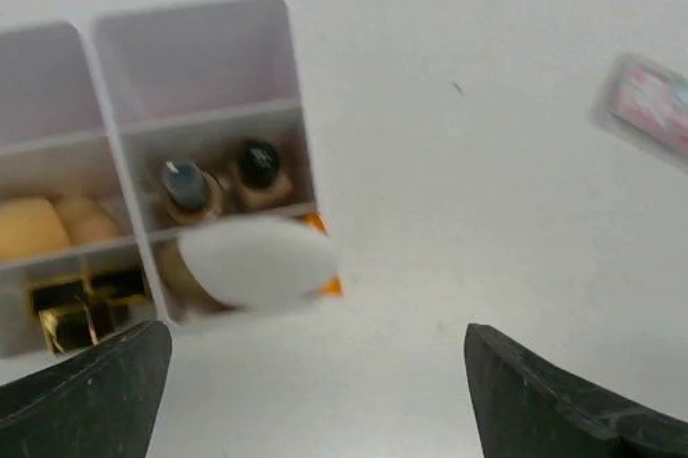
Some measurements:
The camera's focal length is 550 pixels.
* **the smooth egg-shaped sponge located at 250,261 tip-to-tip length (inches):** 3.0
* **the smooth egg-shaped sponge located at 250,261 distance from lens (inches):** 10.4
* **camera-to-white box distance (inches):** 12.2
